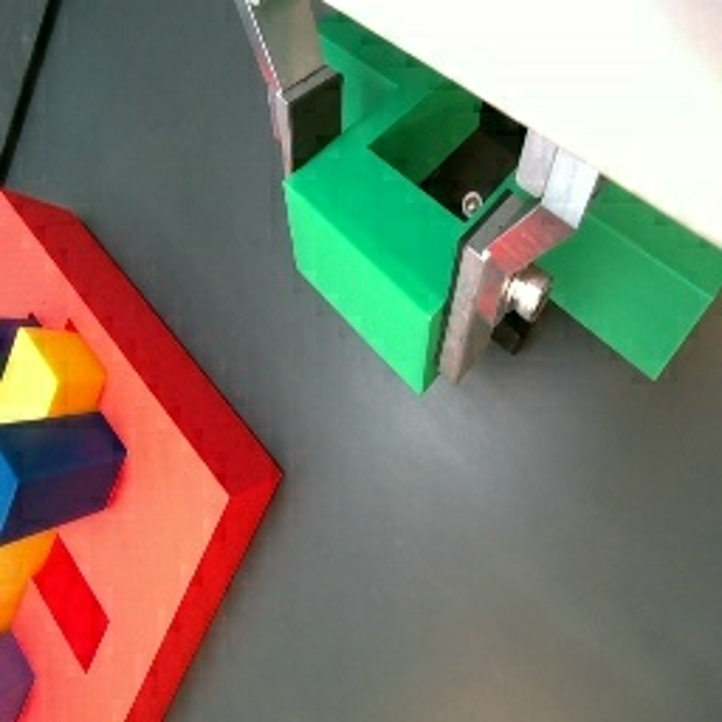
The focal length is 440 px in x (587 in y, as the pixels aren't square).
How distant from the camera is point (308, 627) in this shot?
0.260m

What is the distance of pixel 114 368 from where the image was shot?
24.7 cm

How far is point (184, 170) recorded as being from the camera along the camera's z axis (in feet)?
0.972

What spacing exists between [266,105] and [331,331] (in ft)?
0.376

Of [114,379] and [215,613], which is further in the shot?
[215,613]

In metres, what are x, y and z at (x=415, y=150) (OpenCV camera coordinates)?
(0.027, -0.067, 0.185)

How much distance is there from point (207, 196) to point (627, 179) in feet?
0.884

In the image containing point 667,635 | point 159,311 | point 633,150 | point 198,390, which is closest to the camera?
point 633,150

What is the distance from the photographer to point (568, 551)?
207 millimetres

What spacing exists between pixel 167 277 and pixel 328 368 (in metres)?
0.130

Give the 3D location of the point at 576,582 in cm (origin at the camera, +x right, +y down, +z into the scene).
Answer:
(10.5, 7.7, 20.6)

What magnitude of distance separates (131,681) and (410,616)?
0.157m

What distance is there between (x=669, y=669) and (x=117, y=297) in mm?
333

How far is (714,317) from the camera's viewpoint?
186mm

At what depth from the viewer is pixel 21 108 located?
363mm

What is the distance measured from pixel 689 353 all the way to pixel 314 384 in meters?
0.182

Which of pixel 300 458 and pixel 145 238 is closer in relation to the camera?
pixel 300 458

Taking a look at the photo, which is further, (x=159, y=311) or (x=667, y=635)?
(x=159, y=311)

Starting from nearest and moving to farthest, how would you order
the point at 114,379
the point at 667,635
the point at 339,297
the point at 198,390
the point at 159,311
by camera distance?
the point at 339,297 → the point at 667,635 → the point at 114,379 → the point at 198,390 → the point at 159,311

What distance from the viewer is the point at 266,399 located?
271 mm

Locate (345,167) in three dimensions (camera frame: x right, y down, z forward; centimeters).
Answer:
(-0.3, -5.3, 15.9)

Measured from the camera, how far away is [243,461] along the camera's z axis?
247 mm

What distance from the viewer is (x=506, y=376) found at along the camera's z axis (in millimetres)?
219
